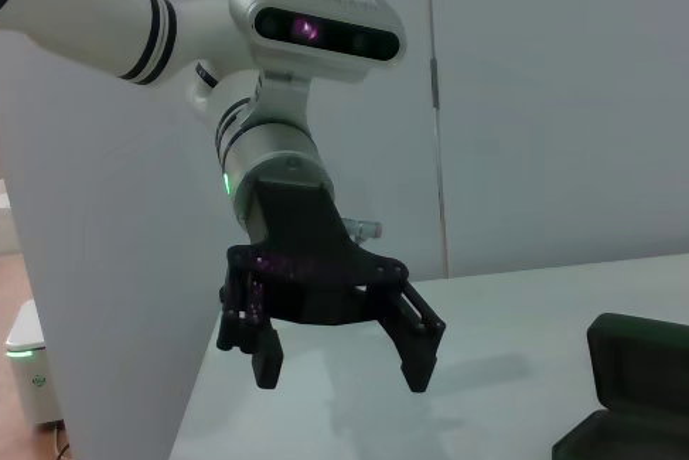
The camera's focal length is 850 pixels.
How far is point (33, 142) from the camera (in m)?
0.789
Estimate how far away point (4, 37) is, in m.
0.753
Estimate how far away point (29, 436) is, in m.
2.161
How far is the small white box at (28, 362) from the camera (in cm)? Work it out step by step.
Physical size ≈ 29.7 cm
Edge pixels: (18, 316), (43, 422)
Apparent size = sqrt((43 - 18)^2 + (422 - 316)^2) = 109 px
Depth = focal length * physical size / apparent size = 850 * 29.7 / 109 = 231.6 cm
